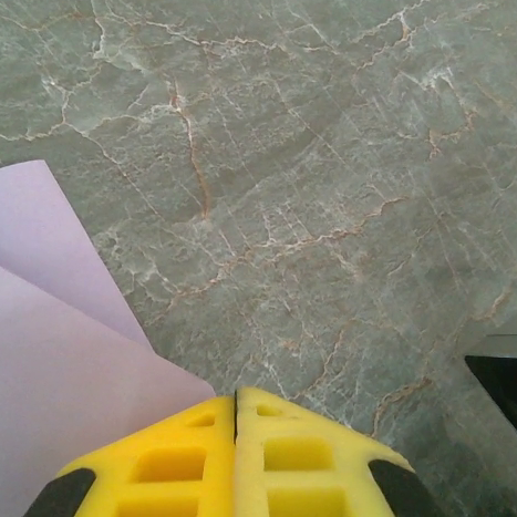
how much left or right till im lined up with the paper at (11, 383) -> 1.7 in left
